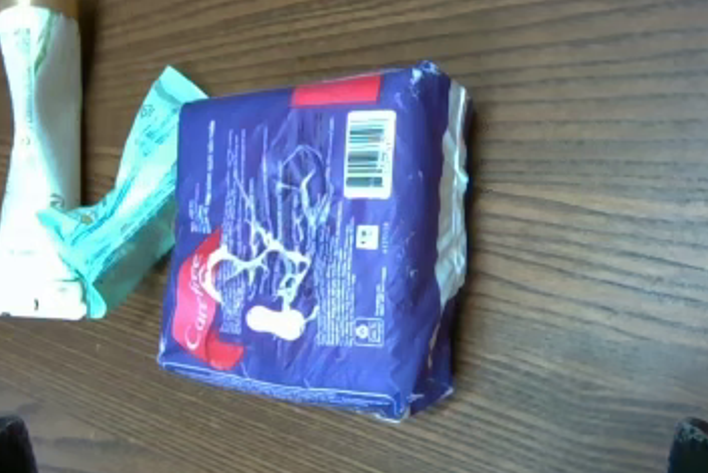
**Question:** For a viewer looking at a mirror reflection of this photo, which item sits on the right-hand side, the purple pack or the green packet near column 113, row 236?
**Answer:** the green packet

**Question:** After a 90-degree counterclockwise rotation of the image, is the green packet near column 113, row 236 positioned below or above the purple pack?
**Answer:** below

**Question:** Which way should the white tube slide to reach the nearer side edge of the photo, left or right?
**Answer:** left

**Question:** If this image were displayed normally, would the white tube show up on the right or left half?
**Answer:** left

